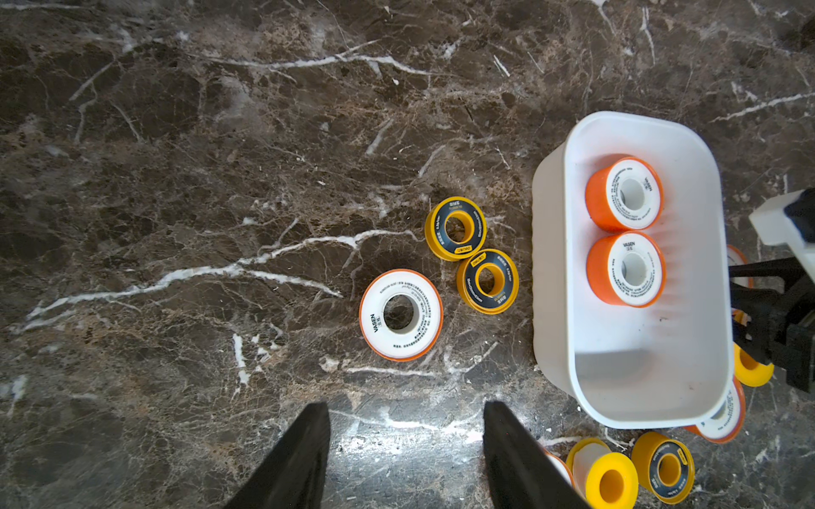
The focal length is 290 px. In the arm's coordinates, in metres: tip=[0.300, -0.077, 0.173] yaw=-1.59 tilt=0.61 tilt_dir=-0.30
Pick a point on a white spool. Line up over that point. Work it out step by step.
White spool: pixel (406, 343)
Where the gripper would land: (371, 341)
Offset right in the image ≈ 0.028 m
Offset up in the image ≈ -0.002 m
Image right, in the arm's axes = (cos(yaw), sin(yaw)) = (cos(-1.59), sin(-1.59)) = (-0.019, -1.000)
Image up, in the arm's axes = (-sin(yaw), cos(yaw)) = (1.000, -0.019)
Move = offset right × image right + offset up × image up = 0.028 × (-0.019, -1.000) + (-0.002) × (1.000, -0.019) = (-0.003, -0.028) m
Target = tip + move = (0.300, -0.077) + (-0.003, -0.028) = (0.297, -0.105) m
Distance to move = √((-0.003)² + (-0.028)²) = 0.028 m
Lined up to begin with (within 0.02 m)? 0.028 ≥ 0.02, so no
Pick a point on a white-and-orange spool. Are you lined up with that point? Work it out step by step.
White-and-orange spool: pixel (624, 189)
Where the gripper would land: (371, 341)
Offset right in the image ≈ 0.262 m
Offset up in the image ≈ 0.137 m
Image right, in the arm's axes = (cos(yaw), sin(yaw)) = (cos(-1.59), sin(-1.59)) = (-0.019, -1.000)
Image up, in the arm's axes = (-sin(yaw), cos(yaw)) = (1.000, -0.019)
Move = offset right × image right + offset up × image up = 0.262 × (-0.019, -1.000) + 0.137 × (1.000, -0.019) = (0.132, -0.265) m
Target = tip + move = (0.300, -0.077) + (0.132, -0.265) = (0.432, -0.342) m
Distance to move = √(0.132² + (-0.265)²) = 0.296 m
Lined up (within 0.02 m)? 0.296 ≥ 0.02, so no
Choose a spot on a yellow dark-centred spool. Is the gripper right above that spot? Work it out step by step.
Yellow dark-centred spool: pixel (660, 457)
Where the gripper would land: (371, 341)
Offset right in the image ≈ 0.286 m
Offset up in the image ≈ -0.115 m
Image right, in the arm's axes = (cos(yaw), sin(yaw)) = (cos(-1.59), sin(-1.59)) = (-0.019, -1.000)
Image up, in the arm's axes = (-sin(yaw), cos(yaw)) = (1.000, -0.019)
Move = offset right × image right + offset up × image up = 0.286 × (-0.019, -1.000) + (-0.115) × (1.000, -0.019) = (-0.120, -0.284) m
Target = tip + move = (0.300, -0.077) + (-0.120, -0.284) = (0.180, -0.361) m
Distance to move = √((-0.120)² + (-0.284)²) = 0.308 m
Lined up (within 0.02 m)? 0.308 ≥ 0.02, so no
